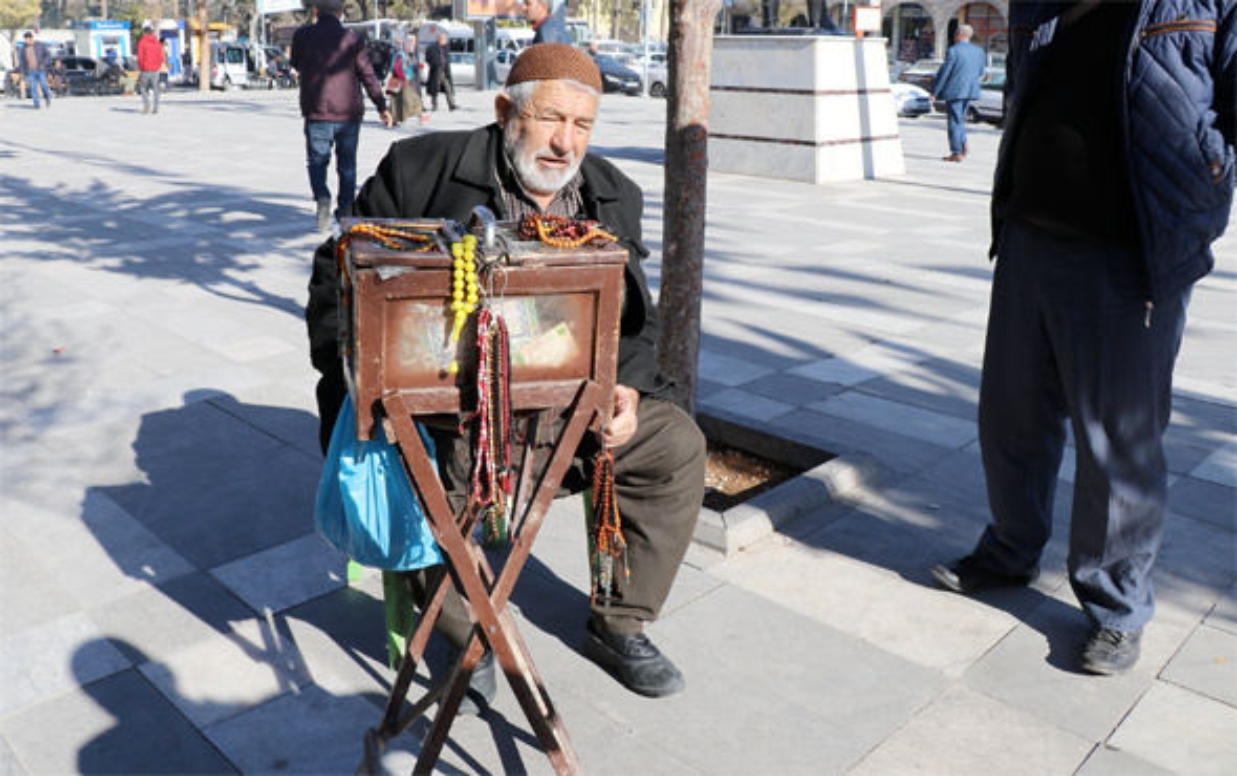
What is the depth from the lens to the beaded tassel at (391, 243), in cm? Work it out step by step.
Edge pixels: (340, 320), (434, 237)
True size across the line of sight ≈ 22.9 cm
Size in pixels = √((434 − 340)² + (320 − 237)²) = 125 px
Focal length ≈ 1120 px
Depth = focal length × true size / size in pixels = 1120 × 22.9 / 125 = 205.2 cm
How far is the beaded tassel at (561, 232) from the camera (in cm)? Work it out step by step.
Edge pixels: (517, 226), (617, 239)
True size across the line of sight ≈ 19.8 cm
Size in pixels = √((617 − 517)² + (239 − 226)²) = 101 px
Depth = focal length × true size / size in pixels = 1120 × 19.8 / 101 = 219.6 cm
